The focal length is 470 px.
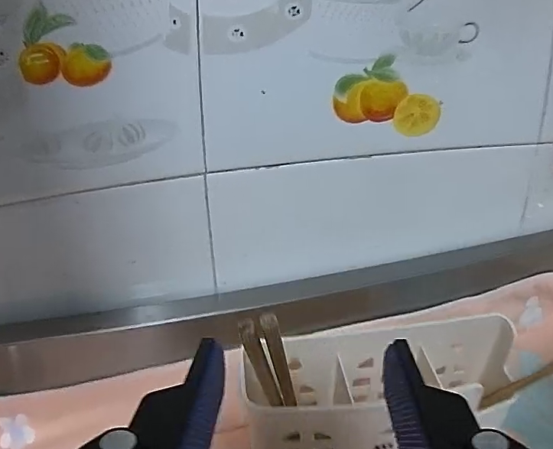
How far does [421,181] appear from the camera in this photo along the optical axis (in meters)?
0.41

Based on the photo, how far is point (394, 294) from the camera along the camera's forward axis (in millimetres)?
423

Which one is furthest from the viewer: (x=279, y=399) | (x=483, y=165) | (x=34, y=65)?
(x=483, y=165)

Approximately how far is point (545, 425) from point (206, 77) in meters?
0.44

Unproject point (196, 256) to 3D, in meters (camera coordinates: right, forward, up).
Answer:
(-0.065, 0.379, -0.026)

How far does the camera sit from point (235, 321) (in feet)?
1.26

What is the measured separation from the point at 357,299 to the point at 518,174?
0.692ft

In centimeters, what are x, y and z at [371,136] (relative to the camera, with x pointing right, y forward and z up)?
(7.6, 37.1, 7.1)

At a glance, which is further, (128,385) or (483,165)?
(483,165)

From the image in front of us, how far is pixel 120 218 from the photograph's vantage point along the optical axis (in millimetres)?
345

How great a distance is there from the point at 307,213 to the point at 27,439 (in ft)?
1.08

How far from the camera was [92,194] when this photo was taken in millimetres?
330

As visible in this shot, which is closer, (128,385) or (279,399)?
(279,399)

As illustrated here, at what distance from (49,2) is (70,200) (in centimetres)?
14.4

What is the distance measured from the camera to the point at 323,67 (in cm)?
33.4

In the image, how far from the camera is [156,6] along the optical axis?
28.2 cm

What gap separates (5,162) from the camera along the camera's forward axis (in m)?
0.30

